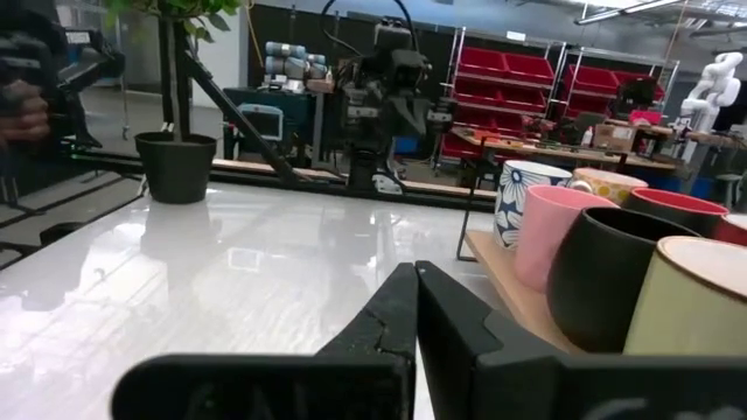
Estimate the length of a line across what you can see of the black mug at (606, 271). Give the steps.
Actual span ≈ 12.2 cm
Edges: (566, 334), (645, 214)
Span in the image = √((645 − 566)² + (334 − 214)²) = 144 px
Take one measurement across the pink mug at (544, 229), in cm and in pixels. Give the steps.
Actual span ≈ 10.8 cm
Edges: (514, 265), (578, 190)
Span in the image = √((578 − 514)² + (265 − 190)²) = 99 px
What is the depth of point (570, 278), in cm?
28.7
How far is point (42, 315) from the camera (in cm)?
32.7
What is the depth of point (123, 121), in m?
3.673
